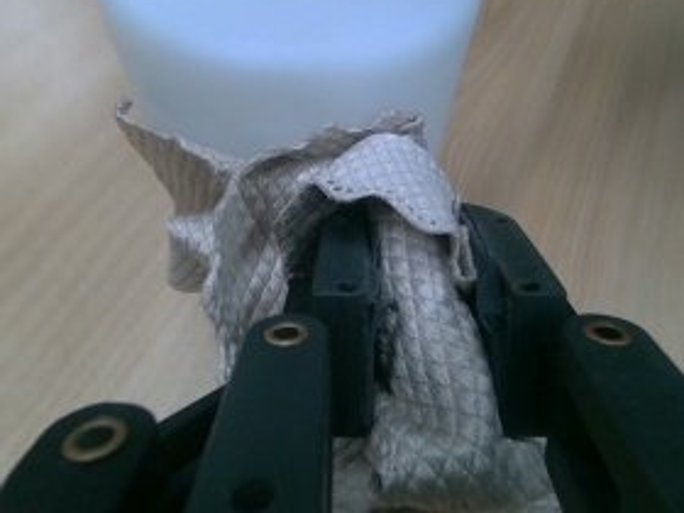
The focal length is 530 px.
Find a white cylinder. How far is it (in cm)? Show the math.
Position in the image: (291, 30)
Edge pixels: (116, 41), (467, 41)
Span in pixels = 467 − 116 = 351 px
Real span ≈ 7.1 cm
Distance from the camera = focal length × real span ÷ span in pixels = 530 × 7.1 ÷ 351 = 10.7 cm
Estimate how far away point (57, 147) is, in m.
0.225
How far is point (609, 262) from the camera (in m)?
0.219
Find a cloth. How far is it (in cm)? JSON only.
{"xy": [436, 460], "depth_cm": 6.1}
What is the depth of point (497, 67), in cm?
27.7
